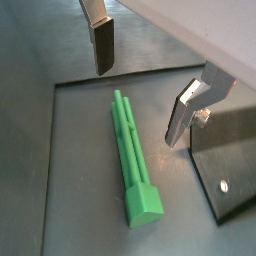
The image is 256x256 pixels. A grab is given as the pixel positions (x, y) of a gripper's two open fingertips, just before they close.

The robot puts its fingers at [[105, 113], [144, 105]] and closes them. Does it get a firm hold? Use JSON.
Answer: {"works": false, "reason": "off_balance"}

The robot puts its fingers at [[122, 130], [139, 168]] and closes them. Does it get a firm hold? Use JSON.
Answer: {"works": false, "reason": "too_narrow"}

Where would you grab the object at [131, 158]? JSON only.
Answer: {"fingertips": [[115, 155], [146, 147]]}

